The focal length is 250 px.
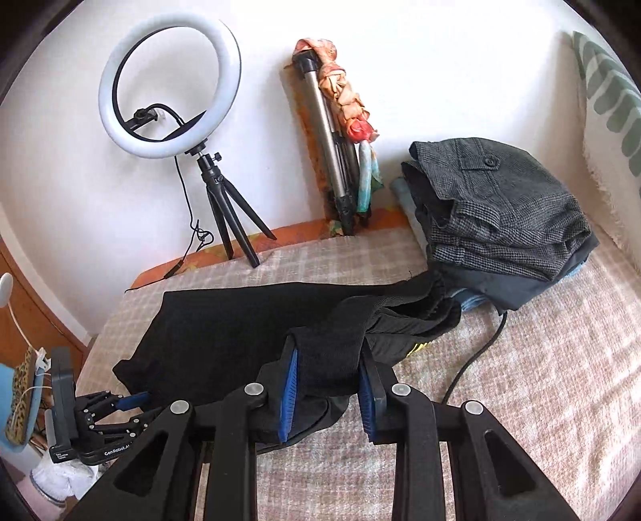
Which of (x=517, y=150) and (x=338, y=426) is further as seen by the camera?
(x=517, y=150)

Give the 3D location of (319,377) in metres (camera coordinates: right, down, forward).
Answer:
(-0.002, 0.047, 0.109)

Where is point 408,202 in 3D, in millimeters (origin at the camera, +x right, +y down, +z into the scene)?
(133, -117, 361)

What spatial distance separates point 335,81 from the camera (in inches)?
9.84

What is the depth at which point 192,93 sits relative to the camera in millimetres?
300

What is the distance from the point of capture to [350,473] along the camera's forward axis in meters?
0.16

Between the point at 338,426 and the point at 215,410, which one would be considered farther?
the point at 338,426

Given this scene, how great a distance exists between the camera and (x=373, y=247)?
0.36 meters

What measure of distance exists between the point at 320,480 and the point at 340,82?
1.448 feet

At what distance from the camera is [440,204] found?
23.8 cm

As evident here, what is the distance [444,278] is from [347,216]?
18.1 centimetres

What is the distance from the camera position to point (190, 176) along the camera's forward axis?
1.385ft

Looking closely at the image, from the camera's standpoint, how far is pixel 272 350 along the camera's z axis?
263 mm

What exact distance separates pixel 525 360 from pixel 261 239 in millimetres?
476

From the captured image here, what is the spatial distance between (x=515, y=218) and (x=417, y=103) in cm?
25.9

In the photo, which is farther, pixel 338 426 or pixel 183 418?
pixel 338 426

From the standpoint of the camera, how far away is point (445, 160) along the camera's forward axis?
289mm

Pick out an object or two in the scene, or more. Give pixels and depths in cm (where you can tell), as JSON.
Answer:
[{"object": "small tripod", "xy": [235, 223], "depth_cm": 37.6}, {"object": "folded tripod", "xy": [332, 160], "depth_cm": 32.2}, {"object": "patterned pillow", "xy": [609, 92]}, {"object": "pants", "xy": [327, 360], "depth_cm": 11.0}, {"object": "black cable", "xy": [474, 356]}]
